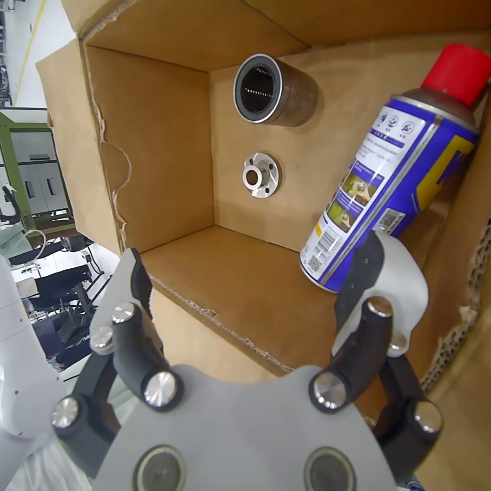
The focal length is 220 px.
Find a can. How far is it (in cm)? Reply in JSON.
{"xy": [398, 172], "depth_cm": 14.3}
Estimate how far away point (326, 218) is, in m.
0.197
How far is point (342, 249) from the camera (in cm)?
18.6
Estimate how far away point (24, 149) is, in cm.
123.9
